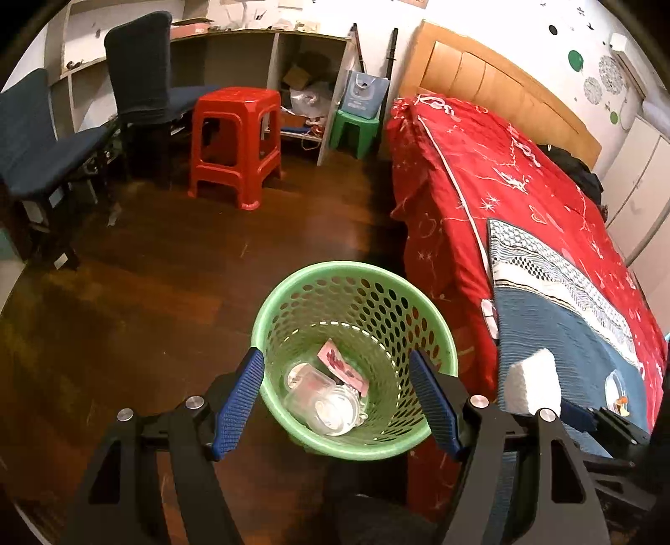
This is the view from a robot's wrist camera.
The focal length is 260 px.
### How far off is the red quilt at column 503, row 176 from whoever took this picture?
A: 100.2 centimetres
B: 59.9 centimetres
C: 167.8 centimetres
B

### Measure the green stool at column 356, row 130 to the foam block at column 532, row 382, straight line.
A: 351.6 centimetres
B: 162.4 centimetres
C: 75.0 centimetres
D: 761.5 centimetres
B

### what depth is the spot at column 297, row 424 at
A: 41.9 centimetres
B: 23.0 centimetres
B

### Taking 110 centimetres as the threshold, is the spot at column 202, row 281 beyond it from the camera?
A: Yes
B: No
B

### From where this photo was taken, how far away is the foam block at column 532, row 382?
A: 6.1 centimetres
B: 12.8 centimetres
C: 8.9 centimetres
B

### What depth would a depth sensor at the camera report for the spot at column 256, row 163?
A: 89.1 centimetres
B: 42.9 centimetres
A

